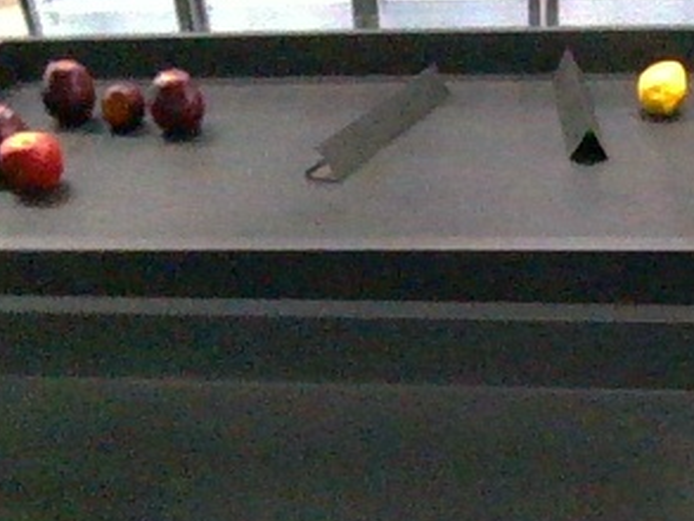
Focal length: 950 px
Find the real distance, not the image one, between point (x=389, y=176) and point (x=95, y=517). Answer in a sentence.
Taking depth into account, point (x=389, y=176) and point (x=95, y=517) are 26.0 inches apart.
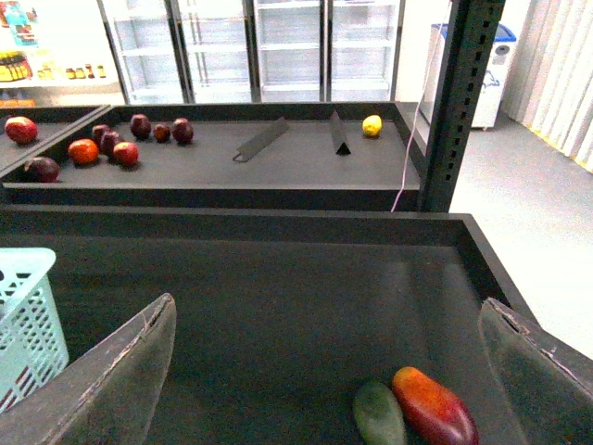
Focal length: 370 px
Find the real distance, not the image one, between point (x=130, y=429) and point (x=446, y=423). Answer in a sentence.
Taking depth into account, point (x=130, y=429) and point (x=446, y=423) are 18.1 inches apart.
